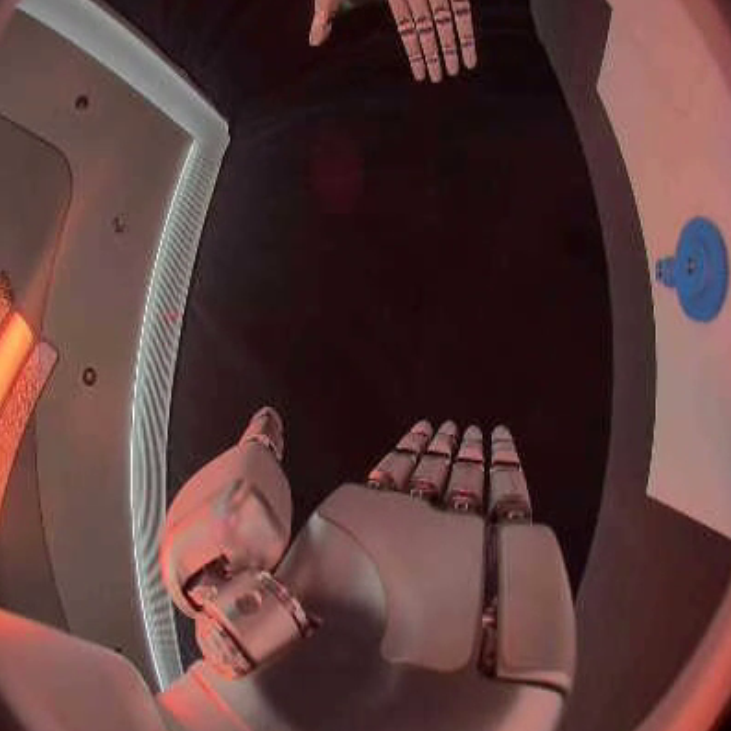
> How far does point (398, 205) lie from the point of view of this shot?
25.7 in
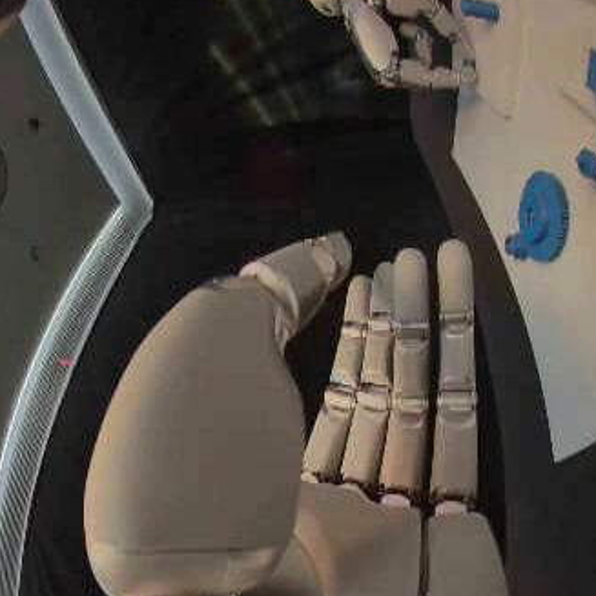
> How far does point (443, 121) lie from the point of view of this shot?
14.6 in
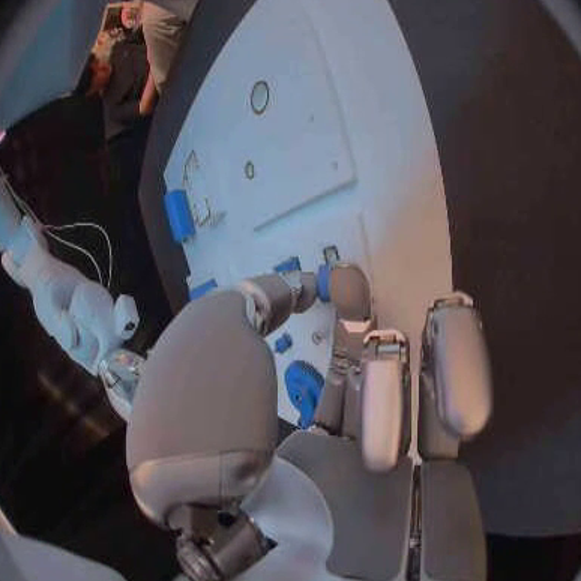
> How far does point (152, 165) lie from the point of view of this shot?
15.3 in
